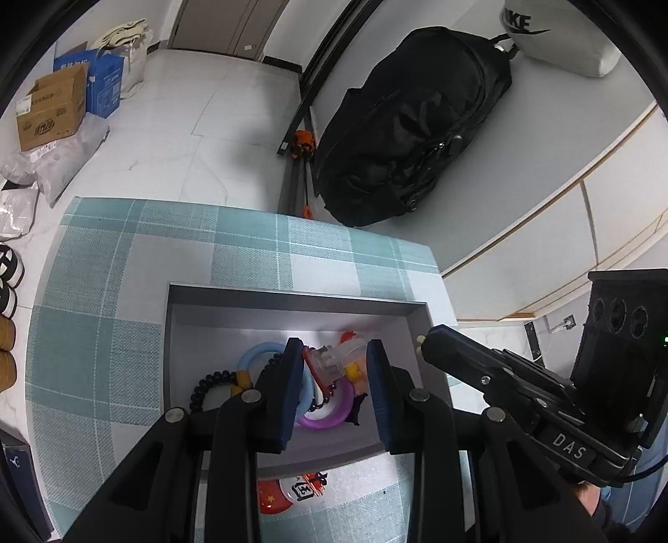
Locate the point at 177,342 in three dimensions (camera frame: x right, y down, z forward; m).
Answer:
(-0.107, 0.040, 0.151)

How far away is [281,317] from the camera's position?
0.555 ft

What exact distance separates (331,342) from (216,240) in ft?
0.431

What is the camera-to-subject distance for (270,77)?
138.7cm

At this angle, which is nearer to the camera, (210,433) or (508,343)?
(210,433)

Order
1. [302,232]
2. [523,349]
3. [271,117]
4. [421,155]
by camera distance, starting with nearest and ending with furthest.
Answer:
[302,232] < [421,155] < [271,117] < [523,349]

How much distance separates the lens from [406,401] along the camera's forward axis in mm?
75

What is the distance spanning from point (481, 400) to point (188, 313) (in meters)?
0.330

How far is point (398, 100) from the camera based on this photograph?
310mm

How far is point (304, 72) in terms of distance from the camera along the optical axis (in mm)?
1512

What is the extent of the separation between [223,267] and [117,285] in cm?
9.1

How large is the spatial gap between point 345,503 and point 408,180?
0.438 metres

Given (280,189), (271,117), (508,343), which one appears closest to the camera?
(280,189)

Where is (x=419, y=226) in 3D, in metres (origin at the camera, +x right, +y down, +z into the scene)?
(0.173, -0.116, 0.484)

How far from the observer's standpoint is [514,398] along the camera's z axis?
3.30 inches

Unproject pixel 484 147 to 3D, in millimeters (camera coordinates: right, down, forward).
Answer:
(262, -237, 341)

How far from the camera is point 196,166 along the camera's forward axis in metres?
0.745

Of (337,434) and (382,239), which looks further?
(382,239)

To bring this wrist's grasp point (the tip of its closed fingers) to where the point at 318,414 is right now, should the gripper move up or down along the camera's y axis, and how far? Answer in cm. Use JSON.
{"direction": "down", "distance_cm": 5.9}

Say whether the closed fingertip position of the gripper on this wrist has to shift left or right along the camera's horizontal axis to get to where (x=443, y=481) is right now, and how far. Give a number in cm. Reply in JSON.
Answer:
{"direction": "right", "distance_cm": 2.6}

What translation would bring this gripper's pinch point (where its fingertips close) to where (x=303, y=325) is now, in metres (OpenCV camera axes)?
(-0.022, -0.005, 0.059)

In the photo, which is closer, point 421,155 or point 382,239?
point 382,239

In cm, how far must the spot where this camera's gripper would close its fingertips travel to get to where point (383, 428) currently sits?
6.2

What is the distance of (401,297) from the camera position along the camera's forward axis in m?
0.278

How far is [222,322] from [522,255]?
533 mm

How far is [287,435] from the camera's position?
0.231 ft

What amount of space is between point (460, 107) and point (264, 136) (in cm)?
97.3
